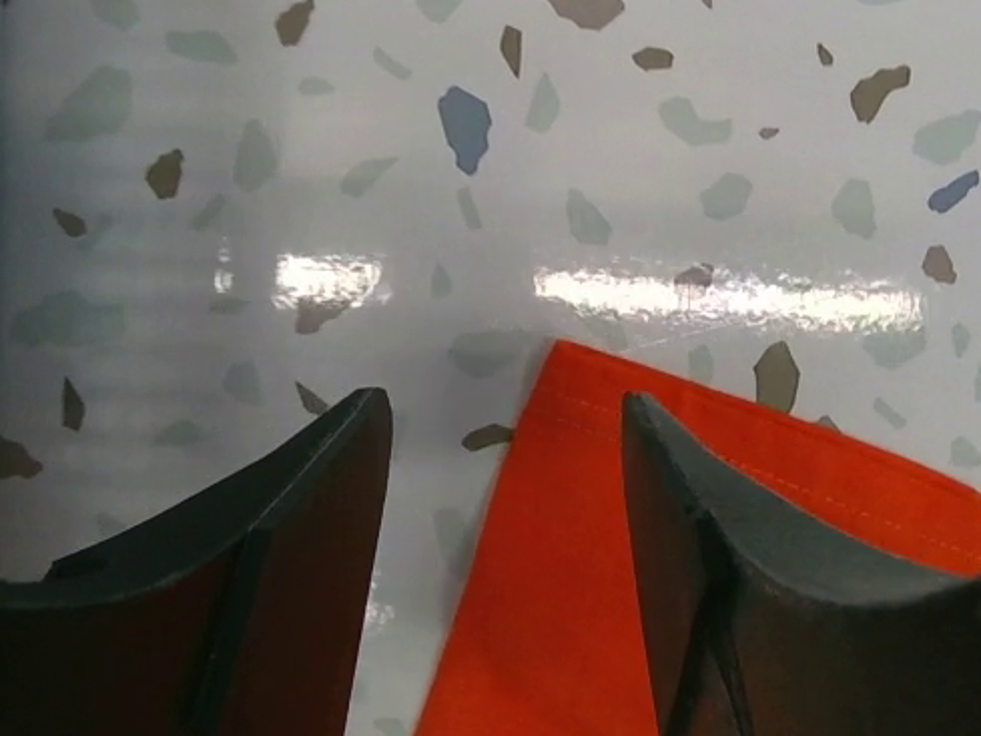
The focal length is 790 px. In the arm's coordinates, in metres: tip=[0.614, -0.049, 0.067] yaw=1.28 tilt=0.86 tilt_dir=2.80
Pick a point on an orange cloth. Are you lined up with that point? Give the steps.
Orange cloth: pixel (540, 670)
Where the gripper would land if lowered straight down: (499, 376)
Gap right in the image ≈ 0.010 m
Gap up in the image ≈ -0.075 m
Image right, in the arm's axes = (cos(yaw), sin(yaw)) = (cos(1.28), sin(1.28)) = (0.287, 0.958)
Image up, in the arm's axes = (-sin(yaw), cos(yaw)) = (-0.958, 0.287)
Move = gap right × image right + gap up × image up = 0.010 × (0.287, 0.958) + (-0.075) × (-0.958, 0.287) = (0.075, -0.012) m
New position = tip + move = (0.614, -0.049) + (0.075, -0.012) = (0.689, -0.061) m
Length of the move = √(0.075² + (-0.012)²) = 0.076 m
Lined up (within 0.02 m)? 0.076 ≥ 0.02, so no
